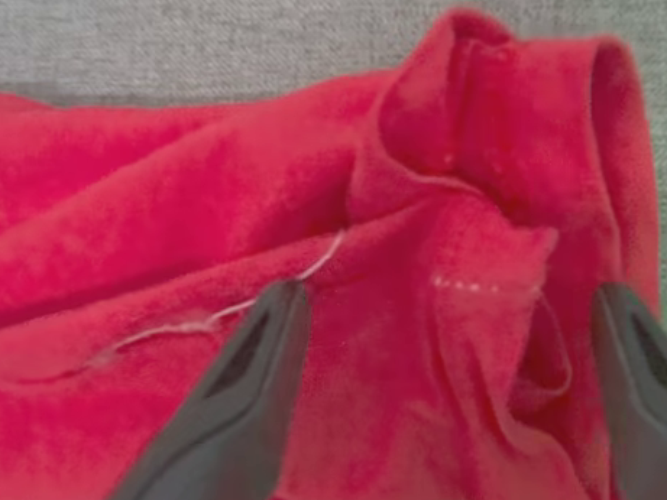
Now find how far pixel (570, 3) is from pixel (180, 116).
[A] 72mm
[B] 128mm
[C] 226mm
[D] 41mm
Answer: A
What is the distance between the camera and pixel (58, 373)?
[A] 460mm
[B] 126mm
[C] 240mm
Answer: B
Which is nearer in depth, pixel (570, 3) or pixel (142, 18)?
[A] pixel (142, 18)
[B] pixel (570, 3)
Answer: B
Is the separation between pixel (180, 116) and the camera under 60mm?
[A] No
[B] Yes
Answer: A
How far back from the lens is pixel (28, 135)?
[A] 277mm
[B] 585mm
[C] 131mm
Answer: C
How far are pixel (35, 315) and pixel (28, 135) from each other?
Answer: 31mm
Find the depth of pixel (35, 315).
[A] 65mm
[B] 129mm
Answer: B
